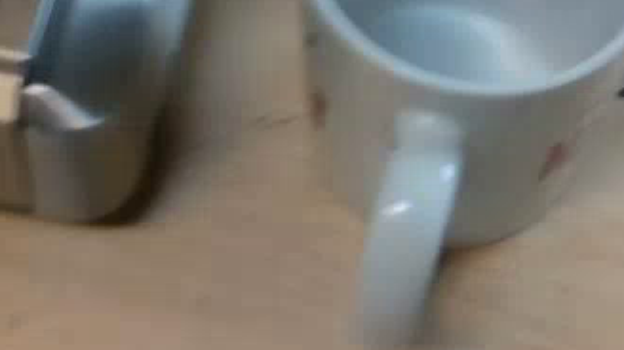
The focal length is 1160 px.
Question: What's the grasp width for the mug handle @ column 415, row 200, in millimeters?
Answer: about 16 millimeters

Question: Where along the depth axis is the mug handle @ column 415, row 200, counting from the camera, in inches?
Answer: about 9.6 inches

